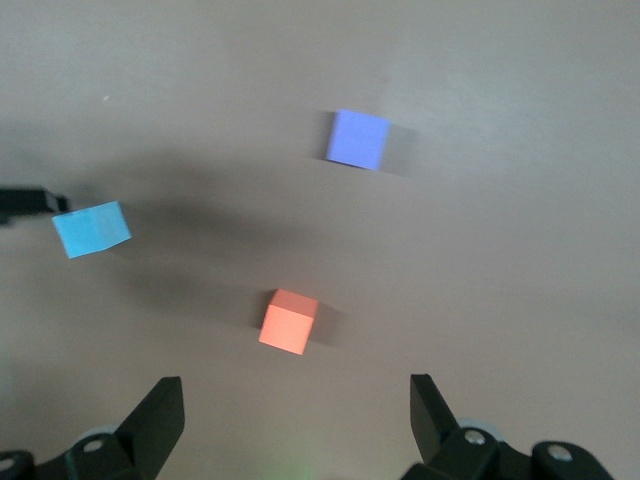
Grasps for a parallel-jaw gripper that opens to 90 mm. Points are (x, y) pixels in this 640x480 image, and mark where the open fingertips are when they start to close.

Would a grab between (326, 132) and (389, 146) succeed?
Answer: Yes

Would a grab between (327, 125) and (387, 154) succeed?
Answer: Yes

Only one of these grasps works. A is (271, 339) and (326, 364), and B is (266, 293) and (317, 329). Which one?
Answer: B

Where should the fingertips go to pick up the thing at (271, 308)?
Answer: [[261, 310], [317, 328]]

